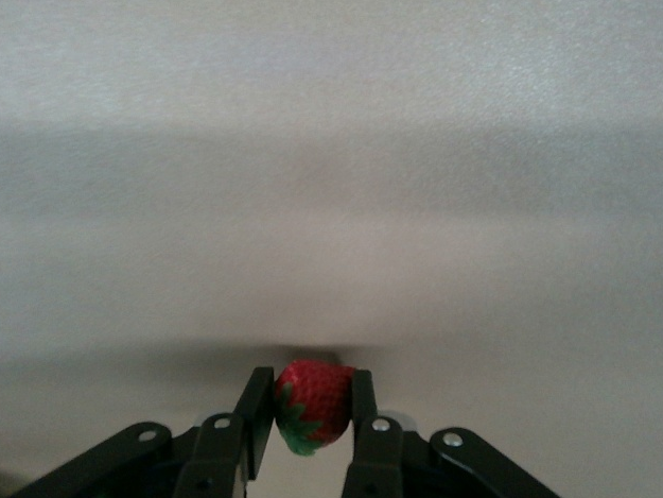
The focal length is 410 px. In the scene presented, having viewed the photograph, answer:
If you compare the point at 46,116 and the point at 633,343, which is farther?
the point at 633,343

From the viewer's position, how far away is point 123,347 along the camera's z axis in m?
0.17

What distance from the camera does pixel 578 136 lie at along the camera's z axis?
0.472 feet

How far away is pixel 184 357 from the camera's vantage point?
0.17 m

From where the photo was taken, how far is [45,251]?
157 mm

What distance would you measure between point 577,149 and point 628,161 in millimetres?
20

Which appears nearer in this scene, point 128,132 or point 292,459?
point 128,132

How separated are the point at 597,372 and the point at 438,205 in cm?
10.3

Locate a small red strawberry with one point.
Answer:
(312, 407)

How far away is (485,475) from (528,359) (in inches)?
3.52

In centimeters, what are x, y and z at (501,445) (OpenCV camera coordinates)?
(7.7, 8.9, 18.3)

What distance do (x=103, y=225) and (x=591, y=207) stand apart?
0.18 m

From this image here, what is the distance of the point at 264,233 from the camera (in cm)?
15.5

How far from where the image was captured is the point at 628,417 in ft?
0.59

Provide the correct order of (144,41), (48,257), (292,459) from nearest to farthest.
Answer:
(144,41), (48,257), (292,459)

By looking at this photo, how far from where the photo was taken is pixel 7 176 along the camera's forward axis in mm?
149

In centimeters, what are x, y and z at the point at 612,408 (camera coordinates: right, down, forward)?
(12.4, 7.0, 17.7)

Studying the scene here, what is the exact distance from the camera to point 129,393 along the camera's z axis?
0.576 ft
